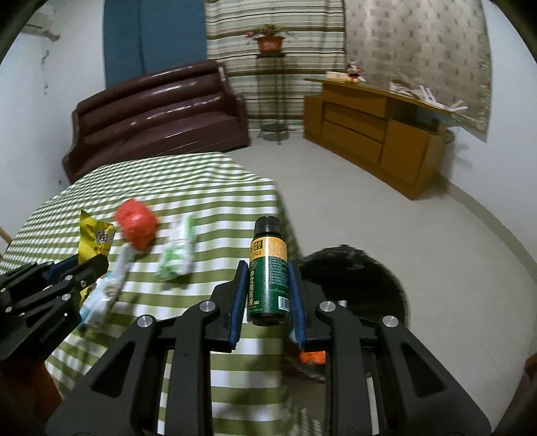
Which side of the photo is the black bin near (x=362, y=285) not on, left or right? left
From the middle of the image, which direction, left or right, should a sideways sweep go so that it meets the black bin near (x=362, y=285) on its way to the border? right
